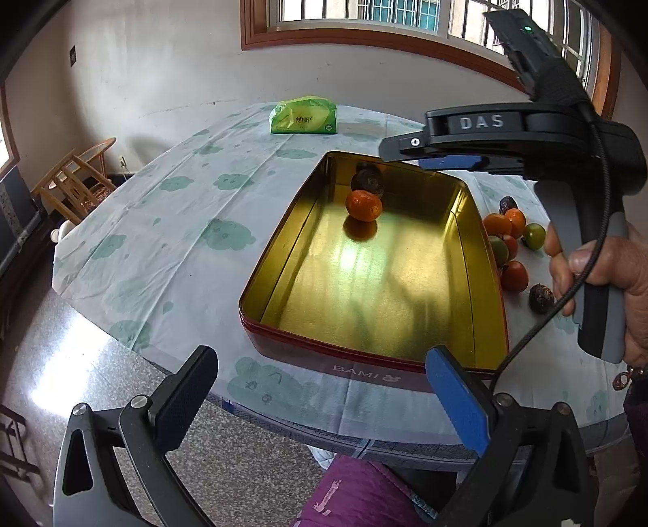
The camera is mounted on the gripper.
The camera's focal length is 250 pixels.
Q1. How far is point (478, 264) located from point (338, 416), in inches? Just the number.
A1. 6.9

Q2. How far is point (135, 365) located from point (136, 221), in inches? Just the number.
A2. 32.3

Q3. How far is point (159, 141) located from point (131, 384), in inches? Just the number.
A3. 53.5

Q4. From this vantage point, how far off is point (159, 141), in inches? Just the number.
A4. 44.7

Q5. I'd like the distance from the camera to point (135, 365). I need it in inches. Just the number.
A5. 29.6

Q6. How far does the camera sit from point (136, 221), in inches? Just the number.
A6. 10.5

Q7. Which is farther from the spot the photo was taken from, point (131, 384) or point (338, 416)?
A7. point (131, 384)

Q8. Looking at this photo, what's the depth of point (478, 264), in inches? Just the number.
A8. 7.7

